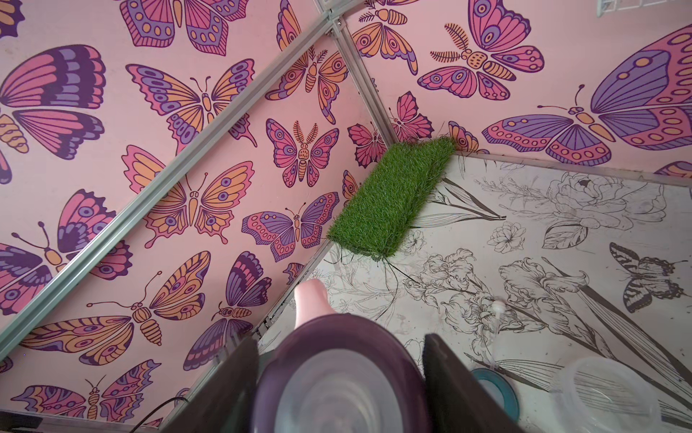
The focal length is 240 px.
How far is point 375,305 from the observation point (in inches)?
20.20

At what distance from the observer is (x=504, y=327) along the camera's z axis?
1.234 feet

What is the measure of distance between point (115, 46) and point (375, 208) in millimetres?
574

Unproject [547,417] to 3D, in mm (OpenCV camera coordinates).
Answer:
(259, 238, 303)

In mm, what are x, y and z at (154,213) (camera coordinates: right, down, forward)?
(-383, 2, 503)

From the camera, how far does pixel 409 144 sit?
0.696 m

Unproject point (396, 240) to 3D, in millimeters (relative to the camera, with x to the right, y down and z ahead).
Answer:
(128, 59, 549)

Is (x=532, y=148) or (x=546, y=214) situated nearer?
(x=546, y=214)

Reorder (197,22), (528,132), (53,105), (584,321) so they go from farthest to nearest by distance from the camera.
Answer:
(528,132) → (197,22) → (53,105) → (584,321)

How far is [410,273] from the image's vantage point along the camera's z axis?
512mm

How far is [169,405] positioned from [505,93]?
1047mm

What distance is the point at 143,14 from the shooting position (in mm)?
419

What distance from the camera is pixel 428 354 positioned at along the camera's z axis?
0.090m

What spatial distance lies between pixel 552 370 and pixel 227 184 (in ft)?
2.136

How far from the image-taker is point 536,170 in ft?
1.611

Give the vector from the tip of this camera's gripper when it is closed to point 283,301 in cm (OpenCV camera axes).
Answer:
(-16.2, 18.7, 60.5)

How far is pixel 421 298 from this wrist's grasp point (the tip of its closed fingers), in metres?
0.418

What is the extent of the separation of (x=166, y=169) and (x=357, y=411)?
21.30 inches

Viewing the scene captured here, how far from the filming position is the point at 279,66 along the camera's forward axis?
1.782 ft

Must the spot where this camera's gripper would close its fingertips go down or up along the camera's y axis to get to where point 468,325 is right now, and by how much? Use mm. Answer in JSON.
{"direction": "down", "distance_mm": 124}

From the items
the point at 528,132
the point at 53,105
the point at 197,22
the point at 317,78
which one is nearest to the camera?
the point at 53,105

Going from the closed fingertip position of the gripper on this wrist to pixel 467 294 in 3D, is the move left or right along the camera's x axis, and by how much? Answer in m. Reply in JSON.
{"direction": "right", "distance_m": 0.225}

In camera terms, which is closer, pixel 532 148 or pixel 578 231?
pixel 578 231

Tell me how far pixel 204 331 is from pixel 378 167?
0.630 m

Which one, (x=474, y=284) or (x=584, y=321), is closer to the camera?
(x=584, y=321)

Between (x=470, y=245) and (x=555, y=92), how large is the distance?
0.928 ft

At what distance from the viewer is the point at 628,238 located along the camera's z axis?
0.357 metres
